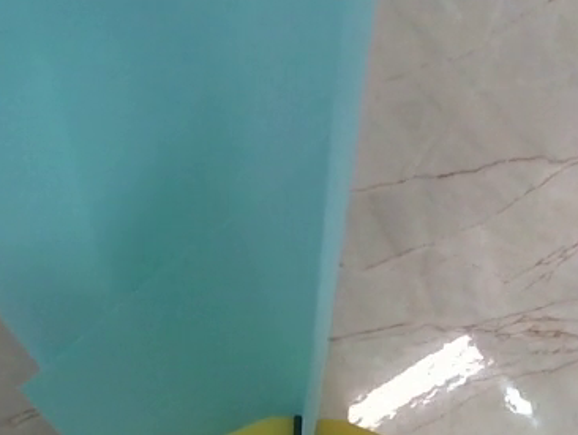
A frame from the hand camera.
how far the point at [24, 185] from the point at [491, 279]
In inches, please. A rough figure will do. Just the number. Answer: 3
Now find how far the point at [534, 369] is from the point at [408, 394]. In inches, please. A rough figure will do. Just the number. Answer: 1
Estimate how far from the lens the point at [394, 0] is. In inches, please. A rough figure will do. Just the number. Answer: 4
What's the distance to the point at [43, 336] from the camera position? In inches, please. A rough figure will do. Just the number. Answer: 3
